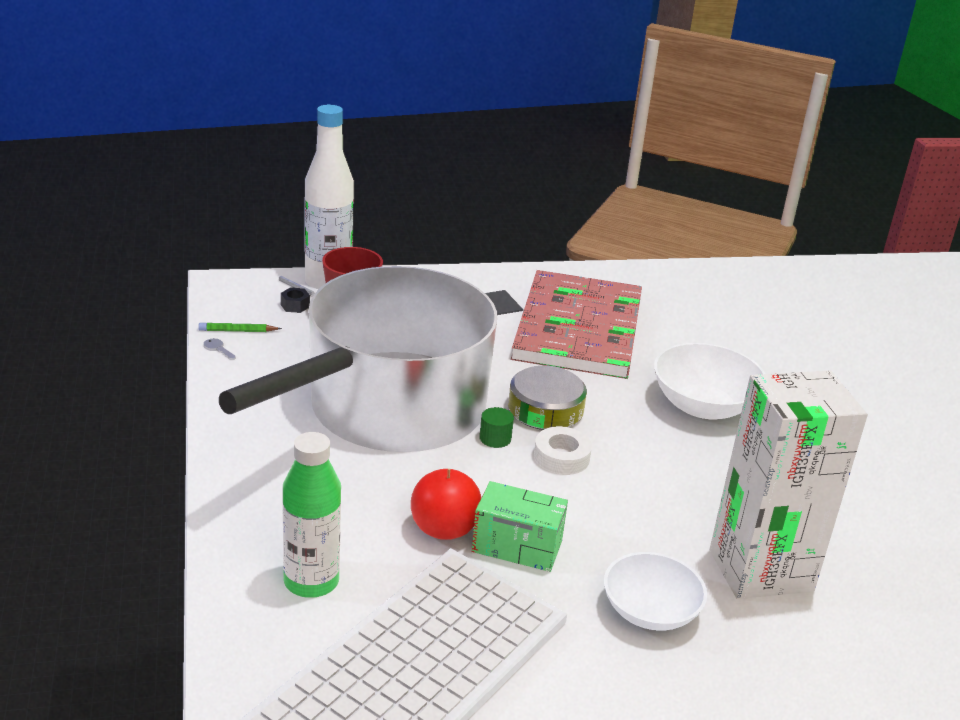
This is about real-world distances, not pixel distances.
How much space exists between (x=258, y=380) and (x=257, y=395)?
0.018 meters

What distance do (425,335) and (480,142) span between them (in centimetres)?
298.4

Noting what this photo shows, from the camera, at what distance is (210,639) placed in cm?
101.7

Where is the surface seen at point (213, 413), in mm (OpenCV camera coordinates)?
(-286, 57, 1292)

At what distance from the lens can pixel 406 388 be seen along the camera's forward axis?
121.5 centimetres

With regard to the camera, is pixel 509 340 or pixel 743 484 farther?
pixel 509 340

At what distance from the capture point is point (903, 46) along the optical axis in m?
5.139

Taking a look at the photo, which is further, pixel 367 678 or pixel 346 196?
pixel 346 196

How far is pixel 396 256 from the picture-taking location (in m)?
3.502

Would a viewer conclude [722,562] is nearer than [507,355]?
Yes

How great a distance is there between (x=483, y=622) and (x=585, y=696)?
107 mm

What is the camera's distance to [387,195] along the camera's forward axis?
3853 millimetres

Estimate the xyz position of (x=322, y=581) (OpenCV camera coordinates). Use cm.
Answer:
(-13.9, 19.5, 106.1)

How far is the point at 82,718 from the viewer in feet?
6.595

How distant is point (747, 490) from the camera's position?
1.073m

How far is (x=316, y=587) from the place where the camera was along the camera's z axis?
3.486ft

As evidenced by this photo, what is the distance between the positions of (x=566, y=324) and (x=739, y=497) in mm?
440
